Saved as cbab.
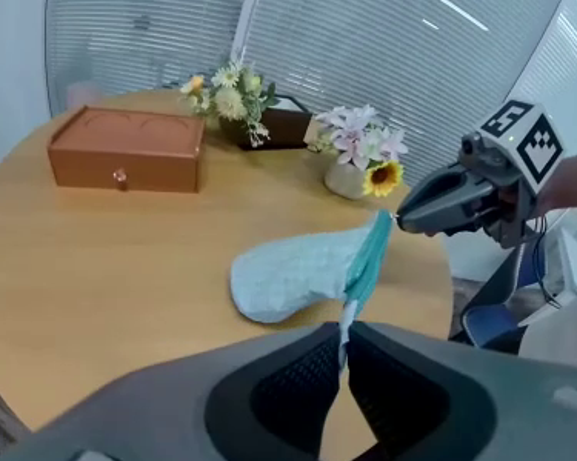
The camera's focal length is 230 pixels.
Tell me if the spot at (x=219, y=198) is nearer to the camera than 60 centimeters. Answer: yes
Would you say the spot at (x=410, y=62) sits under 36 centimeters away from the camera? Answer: no
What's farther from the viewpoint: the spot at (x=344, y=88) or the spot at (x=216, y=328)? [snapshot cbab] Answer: spot at (x=344, y=88)
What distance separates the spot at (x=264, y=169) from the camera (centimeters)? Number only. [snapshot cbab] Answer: 51.0
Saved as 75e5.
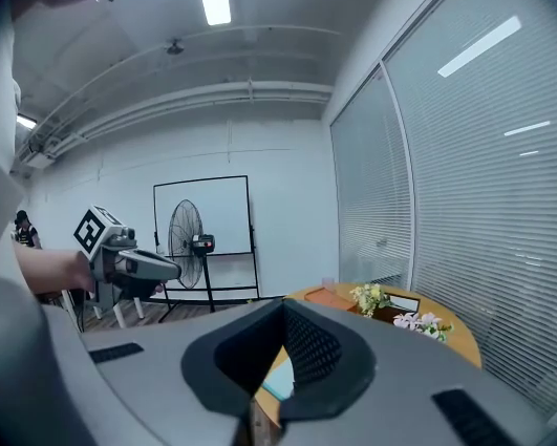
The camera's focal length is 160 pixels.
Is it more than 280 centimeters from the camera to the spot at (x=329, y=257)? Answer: no
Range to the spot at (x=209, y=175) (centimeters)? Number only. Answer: 215.9
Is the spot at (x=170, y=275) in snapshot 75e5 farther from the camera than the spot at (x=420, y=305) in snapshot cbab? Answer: no
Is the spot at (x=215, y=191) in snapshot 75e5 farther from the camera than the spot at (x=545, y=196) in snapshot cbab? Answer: yes
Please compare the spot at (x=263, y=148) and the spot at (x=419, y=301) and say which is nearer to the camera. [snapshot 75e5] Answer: spot at (x=419, y=301)
